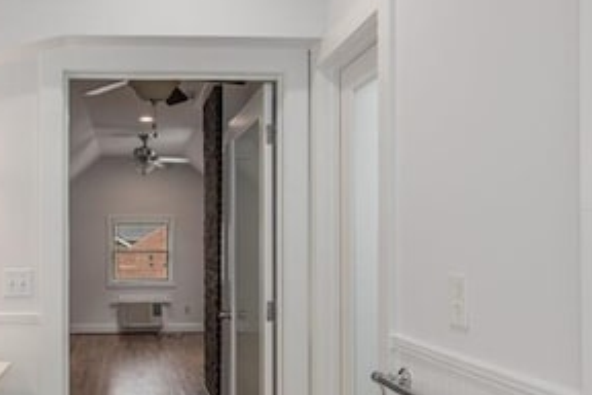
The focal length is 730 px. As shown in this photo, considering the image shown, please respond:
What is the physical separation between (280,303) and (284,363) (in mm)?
242

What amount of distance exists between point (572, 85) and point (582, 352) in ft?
1.46

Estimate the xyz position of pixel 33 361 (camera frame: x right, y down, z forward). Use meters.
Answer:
(-1.03, 0.65, 2.74)

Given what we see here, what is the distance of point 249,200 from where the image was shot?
355 centimetres

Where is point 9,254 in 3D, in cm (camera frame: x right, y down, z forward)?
(-114, 22, 276)

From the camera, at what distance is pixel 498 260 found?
1.57m

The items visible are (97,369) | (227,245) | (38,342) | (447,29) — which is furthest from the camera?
(97,369)

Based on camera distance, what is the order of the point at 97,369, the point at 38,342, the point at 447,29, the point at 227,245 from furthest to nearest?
the point at 97,369 → the point at 227,245 → the point at 38,342 → the point at 447,29

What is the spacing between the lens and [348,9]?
2.61 meters

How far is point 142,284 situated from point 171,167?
5.91 feet

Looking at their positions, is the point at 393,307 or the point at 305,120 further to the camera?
the point at 305,120

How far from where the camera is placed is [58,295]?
9.10ft

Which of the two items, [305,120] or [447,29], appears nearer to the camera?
[447,29]

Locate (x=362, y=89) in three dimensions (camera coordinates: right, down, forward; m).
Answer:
(0.23, -0.39, 2.78)

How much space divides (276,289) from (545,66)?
181 centimetres

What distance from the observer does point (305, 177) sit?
3.01 metres

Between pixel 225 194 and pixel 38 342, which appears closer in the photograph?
pixel 38 342

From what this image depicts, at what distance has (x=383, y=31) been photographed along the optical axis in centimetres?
223

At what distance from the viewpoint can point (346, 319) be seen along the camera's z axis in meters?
2.88

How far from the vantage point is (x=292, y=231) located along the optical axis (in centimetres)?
299

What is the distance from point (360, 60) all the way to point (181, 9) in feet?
2.29

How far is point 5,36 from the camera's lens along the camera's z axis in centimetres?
267

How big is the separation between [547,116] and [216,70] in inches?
68.7
